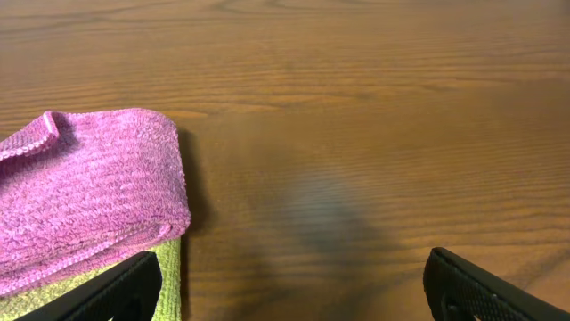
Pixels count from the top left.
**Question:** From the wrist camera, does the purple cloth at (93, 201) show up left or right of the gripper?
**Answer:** left

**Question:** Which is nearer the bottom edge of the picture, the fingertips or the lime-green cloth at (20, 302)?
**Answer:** the lime-green cloth at (20, 302)

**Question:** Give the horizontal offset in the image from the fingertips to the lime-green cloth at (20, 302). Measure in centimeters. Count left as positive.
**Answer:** 14.9

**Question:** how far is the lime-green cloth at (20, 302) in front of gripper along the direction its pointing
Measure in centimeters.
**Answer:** 3.9

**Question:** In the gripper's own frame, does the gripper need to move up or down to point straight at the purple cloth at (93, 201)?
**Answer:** down

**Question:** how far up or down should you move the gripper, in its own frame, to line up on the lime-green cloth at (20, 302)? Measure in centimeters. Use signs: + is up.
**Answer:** -7.0

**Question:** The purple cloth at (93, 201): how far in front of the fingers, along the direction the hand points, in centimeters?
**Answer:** 6.7

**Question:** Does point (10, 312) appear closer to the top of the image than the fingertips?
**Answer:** no

